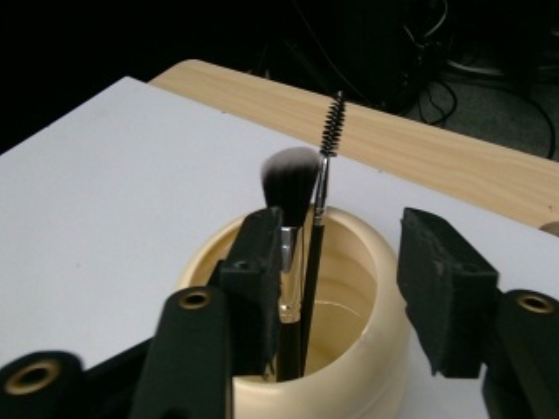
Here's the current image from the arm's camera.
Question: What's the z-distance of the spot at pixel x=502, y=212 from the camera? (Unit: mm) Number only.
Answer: 288

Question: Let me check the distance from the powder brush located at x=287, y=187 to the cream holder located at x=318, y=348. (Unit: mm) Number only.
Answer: 115

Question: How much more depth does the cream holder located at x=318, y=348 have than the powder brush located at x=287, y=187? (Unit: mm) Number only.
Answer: 66

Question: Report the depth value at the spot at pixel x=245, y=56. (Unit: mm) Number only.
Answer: 1303

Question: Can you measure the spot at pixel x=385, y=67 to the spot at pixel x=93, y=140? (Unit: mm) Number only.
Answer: 1123

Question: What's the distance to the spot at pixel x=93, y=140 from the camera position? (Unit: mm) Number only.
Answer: 448

